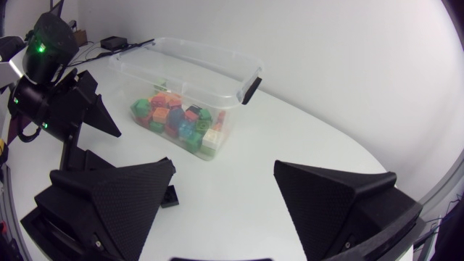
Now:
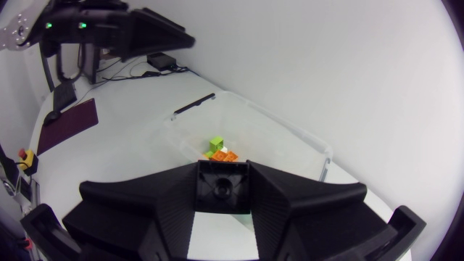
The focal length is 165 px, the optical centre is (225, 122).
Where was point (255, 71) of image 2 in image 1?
[197, 31]
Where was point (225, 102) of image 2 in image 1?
[165, 46]
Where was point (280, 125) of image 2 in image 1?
[212, 53]
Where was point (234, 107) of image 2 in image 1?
[172, 49]
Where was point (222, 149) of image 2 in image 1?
[166, 92]
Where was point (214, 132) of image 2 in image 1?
[157, 75]
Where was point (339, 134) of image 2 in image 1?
[282, 72]
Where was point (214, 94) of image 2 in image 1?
[154, 39]
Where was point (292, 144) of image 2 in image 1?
[225, 67]
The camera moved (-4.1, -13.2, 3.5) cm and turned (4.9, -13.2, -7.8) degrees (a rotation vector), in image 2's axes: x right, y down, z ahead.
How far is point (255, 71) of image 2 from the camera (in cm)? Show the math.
In image 1: (197, 31)
Lens distortion: too large to triangulate
Depth ≈ 60.6 cm
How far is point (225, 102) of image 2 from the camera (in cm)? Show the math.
In image 1: (165, 46)
Lens distortion: too large to triangulate
Depth ≈ 38.9 cm
